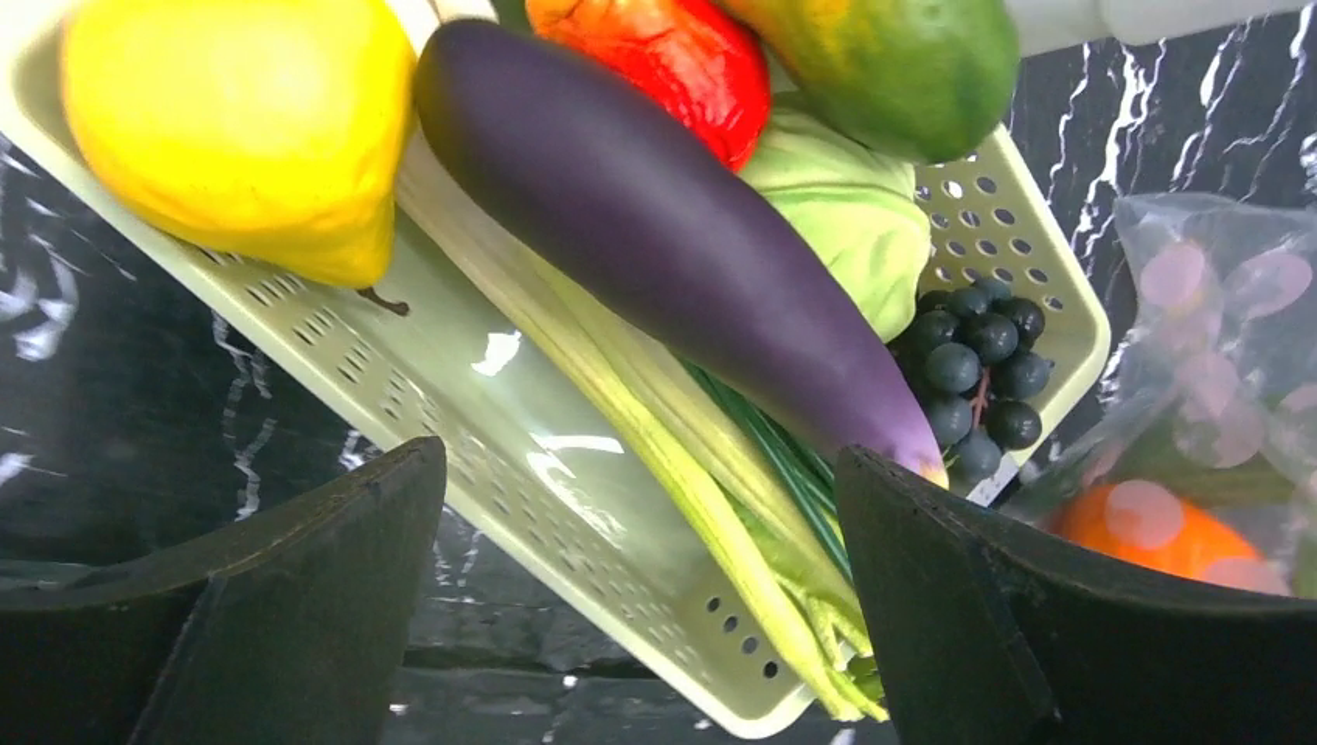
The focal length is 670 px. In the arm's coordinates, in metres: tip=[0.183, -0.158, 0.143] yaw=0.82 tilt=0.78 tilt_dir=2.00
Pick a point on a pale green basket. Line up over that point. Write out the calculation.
Pale green basket: pixel (497, 419)
Where the gripper would land: (526, 372)
Error right in the image ≈ -0.011 m
Error up in the image ≈ -0.019 m
Image right, in the arm's axes = (cos(yaw), sin(yaw)) = (cos(0.82), sin(0.82)) = (0.682, 0.731)
Image up, in the arm's axes = (-sin(yaw), cos(yaw)) = (-0.731, 0.682)
Move = error right × image right + error up × image up = -0.011 × (0.682, 0.731) + (-0.019) × (-0.731, 0.682) = (0.006, -0.021) m
Goal = tip + move = (0.183, -0.158) + (0.006, -0.021) = (0.189, -0.179) m
Length of the move = √(0.006² + (-0.021)²) = 0.022 m
Lined up to begin with (within 0.02 m)? 0.022 ≥ 0.02, so no
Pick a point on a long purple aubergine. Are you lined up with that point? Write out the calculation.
Long purple aubergine: pixel (668, 233)
Where the gripper would land: (526, 372)
Error right in the image ≈ 0.011 m
Error up in the image ≈ 0.050 m
Image right, in the arm's axes = (cos(yaw), sin(yaw)) = (cos(0.82), sin(0.82)) = (0.682, 0.731)
Image up, in the arm's axes = (-sin(yaw), cos(yaw)) = (-0.731, 0.682)
Move = error right × image right + error up × image up = 0.011 × (0.682, 0.731) + 0.050 × (-0.731, 0.682) = (-0.029, 0.042) m
Goal = tip + move = (0.183, -0.158) + (-0.029, 0.042) = (0.154, -0.116) m
Length of the move = √((-0.029)² + 0.042²) = 0.051 m
Lined up (within 0.02 m)? 0.051 ≥ 0.02, so no
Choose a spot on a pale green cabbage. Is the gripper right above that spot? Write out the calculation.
Pale green cabbage: pixel (847, 218)
Where the gripper would land: (526, 372)
Error right in the image ≈ 0.083 m
Error up in the image ≈ 0.057 m
Image right, in the arm's axes = (cos(yaw), sin(yaw)) = (cos(0.82), sin(0.82)) = (0.682, 0.731)
Image up, in the arm's axes = (-sin(yaw), cos(yaw)) = (-0.731, 0.682)
Move = error right × image right + error up × image up = 0.083 × (0.682, 0.731) + 0.057 × (-0.731, 0.682) = (0.015, 0.100) m
Goal = tip + move = (0.183, -0.158) + (0.015, 0.100) = (0.198, -0.058) m
Length of the move = √(0.015² + 0.100²) = 0.101 m
Lined up (within 0.02 m)? 0.101 ≥ 0.02, so no
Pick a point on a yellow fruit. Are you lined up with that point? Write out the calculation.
Yellow fruit: pixel (233, 124)
Where the gripper would land: (526, 372)
Error right in the image ≈ -0.076 m
Error up in the image ≈ 0.070 m
Image right, in the arm's axes = (cos(yaw), sin(yaw)) = (cos(0.82), sin(0.82)) = (0.682, 0.731)
Image up, in the arm's axes = (-sin(yaw), cos(yaw)) = (-0.731, 0.682)
Move = error right × image right + error up × image up = -0.076 × (0.682, 0.731) + 0.070 × (-0.731, 0.682) = (-0.103, -0.008) m
Goal = tip + move = (0.183, -0.158) + (-0.103, -0.008) = (0.080, -0.166) m
Length of the move = √((-0.103)² + (-0.008)²) = 0.103 m
Lined up (within 0.02 m)? 0.103 ≥ 0.02, so no
